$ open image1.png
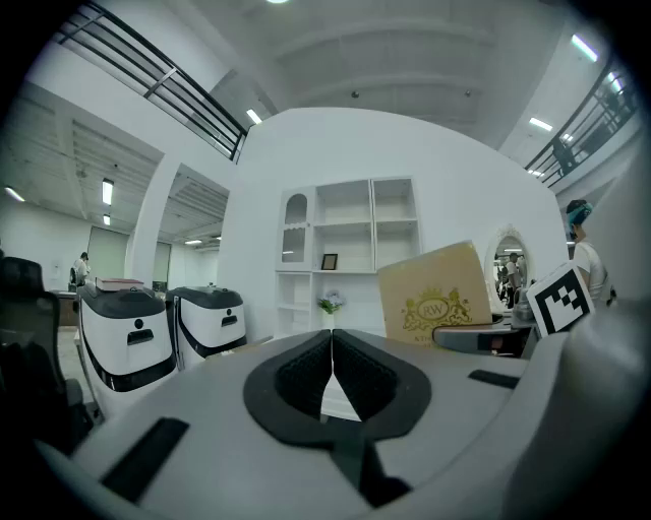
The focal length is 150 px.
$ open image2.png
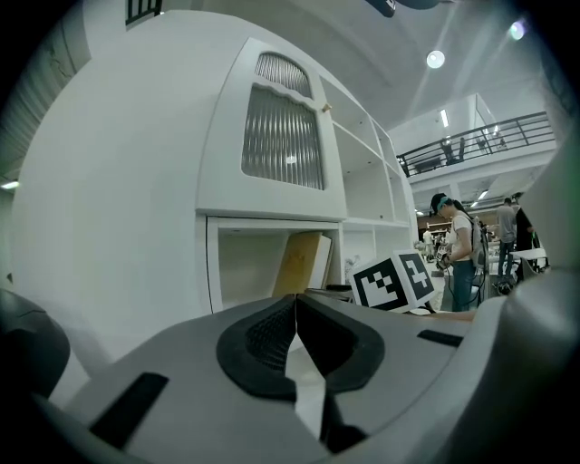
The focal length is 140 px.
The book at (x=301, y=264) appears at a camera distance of 32 cm.
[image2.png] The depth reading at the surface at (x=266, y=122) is 22 cm.
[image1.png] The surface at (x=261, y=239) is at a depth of 147 cm.
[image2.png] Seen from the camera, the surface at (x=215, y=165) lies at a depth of 17 cm.
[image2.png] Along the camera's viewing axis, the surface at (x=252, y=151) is 20 cm out.
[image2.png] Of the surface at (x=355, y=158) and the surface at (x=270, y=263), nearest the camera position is the surface at (x=270, y=263).
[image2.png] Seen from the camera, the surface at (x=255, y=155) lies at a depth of 21 cm.
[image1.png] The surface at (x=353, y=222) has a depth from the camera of 96 cm.
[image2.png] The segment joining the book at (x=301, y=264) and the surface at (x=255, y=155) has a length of 25 cm.
